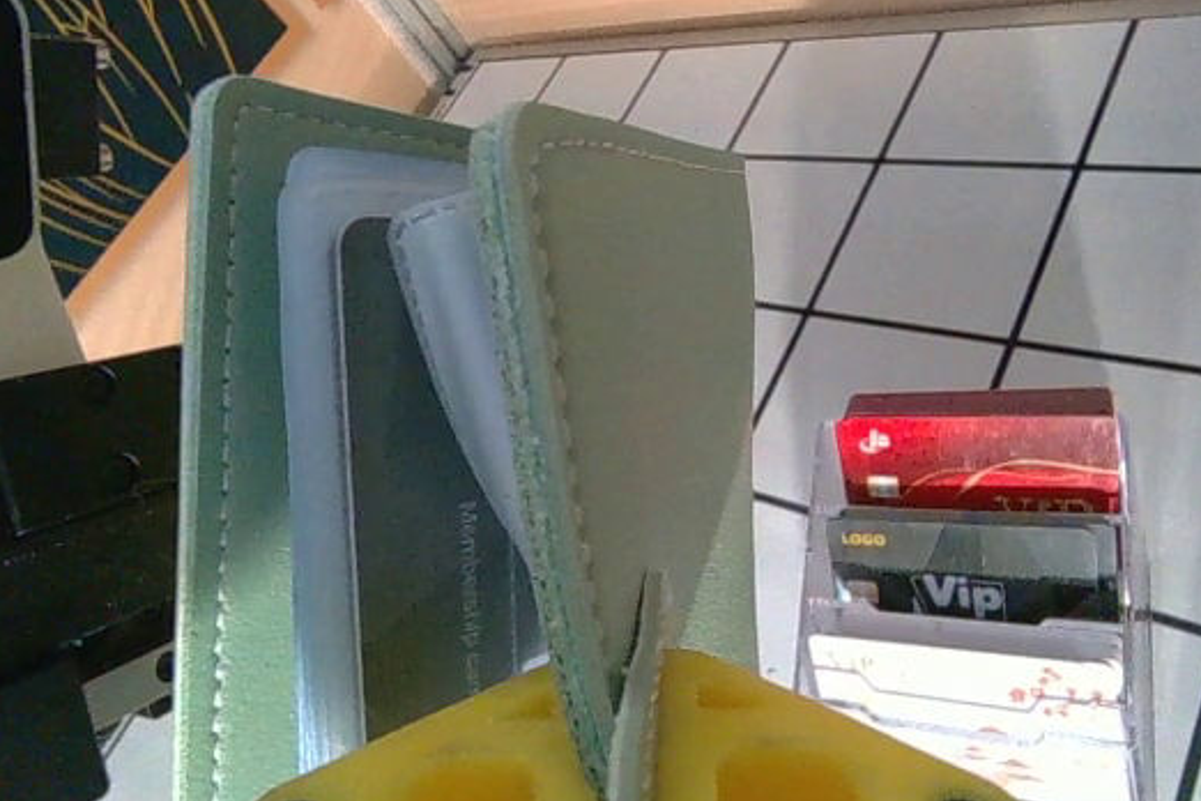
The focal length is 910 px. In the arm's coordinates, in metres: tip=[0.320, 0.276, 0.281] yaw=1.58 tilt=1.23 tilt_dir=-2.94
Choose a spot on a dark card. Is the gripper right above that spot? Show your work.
Dark card: at (447, 611)
Where the gripper would land: (622, 708)
Gap right in the image ≈ -0.023 m
Gap up in the image ≈ 0.015 m
Image right, in the arm's axes = (cos(yaw), sin(yaw)) = (cos(1.58), sin(1.58)) = (-0.009, 1.000)
Image up, in the arm's axes = (-sin(yaw), cos(yaw)) = (-1.000, -0.009)
Move = gap right · image right + gap up · image up = -0.023 · (-0.009, 1.000) + 0.015 · (-1.000, -0.009) = (-0.015, -0.023) m
Target = tip + move = (0.320, 0.276) + (-0.015, -0.023) = (0.305, 0.253) m
Length of the move = √((-0.015)² + (-0.023)²) = 0.027 m
Lined up (within 0.02 m)? 0.027 ≥ 0.02, so no
